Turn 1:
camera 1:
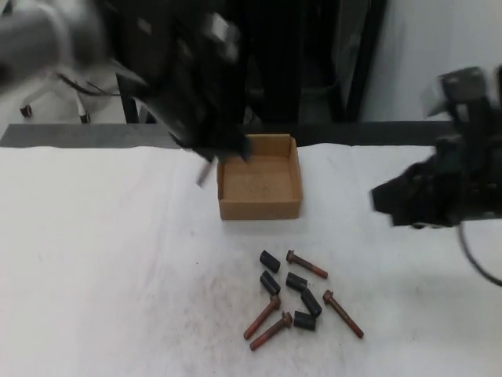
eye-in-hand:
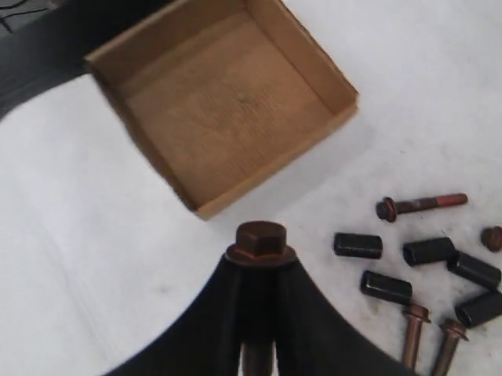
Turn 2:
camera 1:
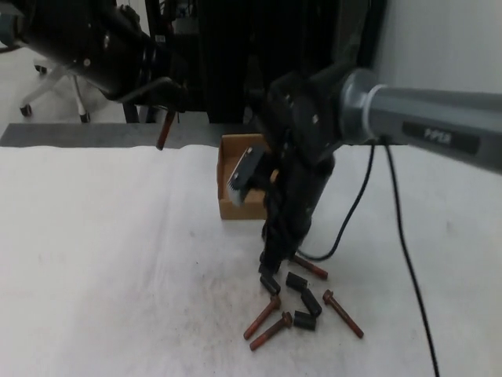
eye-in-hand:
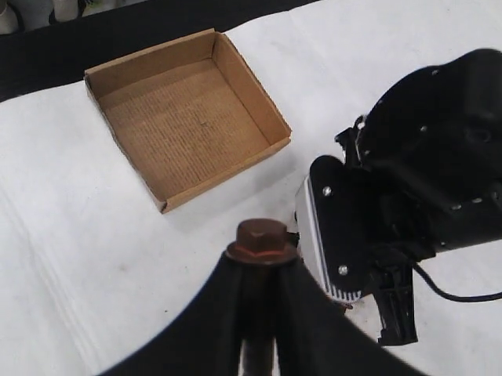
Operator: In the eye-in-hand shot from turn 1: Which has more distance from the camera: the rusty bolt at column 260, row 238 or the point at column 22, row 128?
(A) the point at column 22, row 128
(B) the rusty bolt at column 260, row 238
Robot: A
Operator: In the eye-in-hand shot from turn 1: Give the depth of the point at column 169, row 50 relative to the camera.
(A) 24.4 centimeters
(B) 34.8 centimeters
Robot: B
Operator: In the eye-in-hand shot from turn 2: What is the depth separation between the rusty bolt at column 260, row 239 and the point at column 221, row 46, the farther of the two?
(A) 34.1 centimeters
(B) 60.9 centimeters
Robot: A
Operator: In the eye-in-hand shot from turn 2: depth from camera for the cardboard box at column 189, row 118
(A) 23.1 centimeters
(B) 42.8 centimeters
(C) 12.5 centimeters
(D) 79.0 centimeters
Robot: B
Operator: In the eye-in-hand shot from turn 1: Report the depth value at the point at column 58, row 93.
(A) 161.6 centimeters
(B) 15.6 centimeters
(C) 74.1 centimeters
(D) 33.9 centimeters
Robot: D
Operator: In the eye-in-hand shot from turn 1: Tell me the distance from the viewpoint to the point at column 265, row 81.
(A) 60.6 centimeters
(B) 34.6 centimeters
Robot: B
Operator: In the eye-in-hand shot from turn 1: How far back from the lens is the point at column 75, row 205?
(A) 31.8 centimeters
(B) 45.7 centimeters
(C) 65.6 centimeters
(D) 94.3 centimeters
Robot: A
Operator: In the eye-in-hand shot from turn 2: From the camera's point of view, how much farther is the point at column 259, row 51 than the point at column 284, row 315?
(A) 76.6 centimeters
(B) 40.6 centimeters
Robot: B
